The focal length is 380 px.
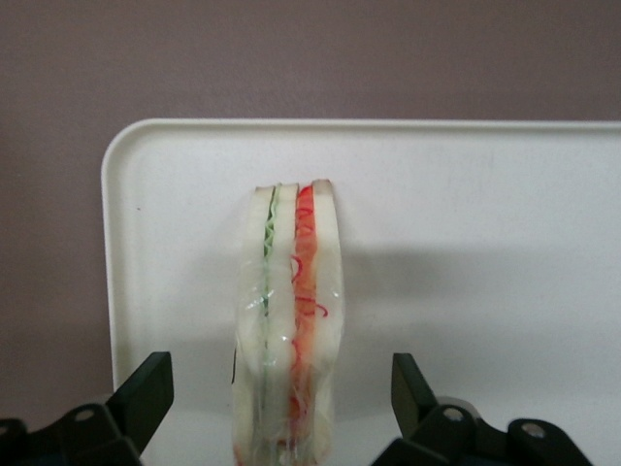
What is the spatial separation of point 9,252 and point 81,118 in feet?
0.32

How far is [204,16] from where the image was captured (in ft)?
0.73

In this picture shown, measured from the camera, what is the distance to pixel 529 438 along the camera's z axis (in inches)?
3.65

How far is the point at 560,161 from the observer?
0.23 meters

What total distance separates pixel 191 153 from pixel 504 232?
0.20 m

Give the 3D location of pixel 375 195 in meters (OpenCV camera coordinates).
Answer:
(0.039, -0.026, 0.232)

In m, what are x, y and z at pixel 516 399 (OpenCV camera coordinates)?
(0.134, 0.106, 0.246)

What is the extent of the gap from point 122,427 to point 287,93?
188 mm

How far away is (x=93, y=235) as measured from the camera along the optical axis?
23.6 centimetres

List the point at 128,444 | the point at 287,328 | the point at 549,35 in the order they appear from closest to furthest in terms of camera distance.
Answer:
1. the point at 128,444
2. the point at 287,328
3. the point at 549,35

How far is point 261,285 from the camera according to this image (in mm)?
179

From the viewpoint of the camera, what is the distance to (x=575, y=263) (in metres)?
0.24

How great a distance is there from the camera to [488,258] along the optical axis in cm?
23.6

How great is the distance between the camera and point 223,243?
0.770 feet

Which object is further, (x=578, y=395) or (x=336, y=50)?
(x=578, y=395)

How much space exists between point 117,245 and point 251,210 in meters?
0.09

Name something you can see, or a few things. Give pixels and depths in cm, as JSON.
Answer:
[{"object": "sandwich", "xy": [288, 320], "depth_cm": 16.5}, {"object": "tray", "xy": [466, 194], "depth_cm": 23.2}]

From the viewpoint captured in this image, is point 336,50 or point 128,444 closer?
point 128,444
